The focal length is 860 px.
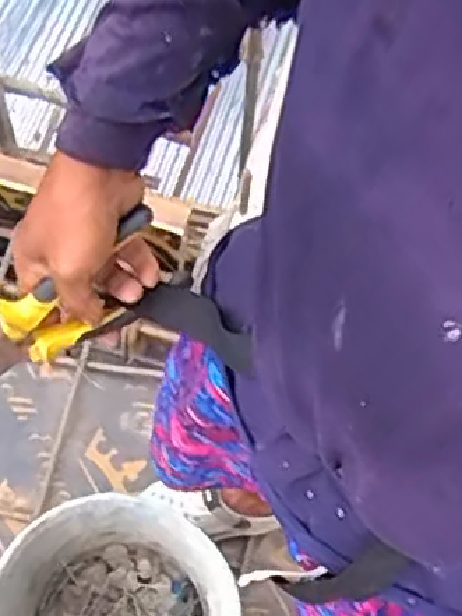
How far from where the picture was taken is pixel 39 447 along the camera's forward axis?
4.573ft

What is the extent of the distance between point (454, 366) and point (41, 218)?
1.139 ft

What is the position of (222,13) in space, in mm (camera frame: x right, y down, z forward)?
(-7, -162, 526)

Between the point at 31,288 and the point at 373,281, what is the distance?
0.34 m

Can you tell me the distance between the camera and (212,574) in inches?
41.25

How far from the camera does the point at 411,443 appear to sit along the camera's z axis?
32.2 cm

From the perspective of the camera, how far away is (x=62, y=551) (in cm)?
118.1

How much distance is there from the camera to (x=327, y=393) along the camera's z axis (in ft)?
1.21

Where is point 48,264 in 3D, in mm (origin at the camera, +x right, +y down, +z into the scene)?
(-122, -27, 574)

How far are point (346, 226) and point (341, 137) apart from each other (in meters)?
0.03

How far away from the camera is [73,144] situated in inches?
21.30

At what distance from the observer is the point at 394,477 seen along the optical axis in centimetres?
34.5

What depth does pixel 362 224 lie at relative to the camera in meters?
0.31

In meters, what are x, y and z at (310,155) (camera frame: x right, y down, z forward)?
(0.028, -0.053, 0.331)

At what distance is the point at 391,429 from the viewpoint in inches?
13.00
